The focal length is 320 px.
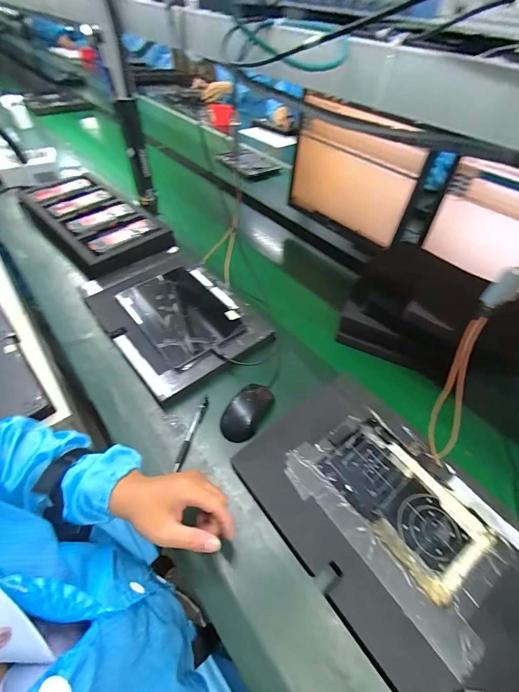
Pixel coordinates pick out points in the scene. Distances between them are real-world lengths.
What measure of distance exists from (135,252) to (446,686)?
0.867 metres

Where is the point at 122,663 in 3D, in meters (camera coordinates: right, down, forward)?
(-0.122, 0.282, 0.281)

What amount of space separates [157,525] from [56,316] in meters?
0.528

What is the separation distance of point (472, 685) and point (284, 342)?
1.670ft

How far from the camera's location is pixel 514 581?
0.381 m

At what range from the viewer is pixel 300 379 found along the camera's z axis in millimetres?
588

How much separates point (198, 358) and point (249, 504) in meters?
0.257

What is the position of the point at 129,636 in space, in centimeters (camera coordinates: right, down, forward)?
(-12.5, 27.8, 30.3)

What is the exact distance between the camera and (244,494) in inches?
18.10

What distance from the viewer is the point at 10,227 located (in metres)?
0.884

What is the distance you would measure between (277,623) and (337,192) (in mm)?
883

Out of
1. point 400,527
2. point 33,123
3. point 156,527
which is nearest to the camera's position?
point 156,527

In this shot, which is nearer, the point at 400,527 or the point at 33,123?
the point at 400,527

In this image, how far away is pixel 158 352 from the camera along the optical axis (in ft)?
1.912

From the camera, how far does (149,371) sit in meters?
0.569

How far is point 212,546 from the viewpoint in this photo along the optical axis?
0.339 meters

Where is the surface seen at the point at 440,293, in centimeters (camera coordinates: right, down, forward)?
(28.4, -8.2, 49.5)

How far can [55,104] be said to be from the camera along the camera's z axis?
1.555m

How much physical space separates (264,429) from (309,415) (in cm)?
7.9

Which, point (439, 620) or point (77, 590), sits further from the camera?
point (439, 620)

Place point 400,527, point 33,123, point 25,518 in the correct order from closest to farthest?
point 25,518 < point 400,527 < point 33,123

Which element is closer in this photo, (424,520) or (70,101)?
(424,520)

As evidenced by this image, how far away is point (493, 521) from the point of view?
16.60 inches
